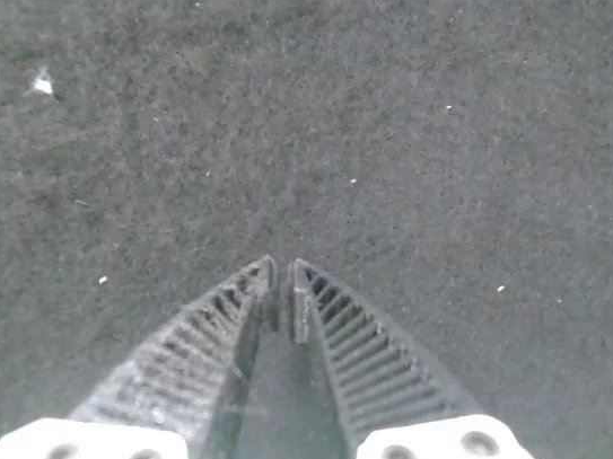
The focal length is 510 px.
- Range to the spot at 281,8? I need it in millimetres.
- 136 mm.
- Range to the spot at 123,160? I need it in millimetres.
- 137 mm.
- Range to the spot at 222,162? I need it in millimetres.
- 138 mm.
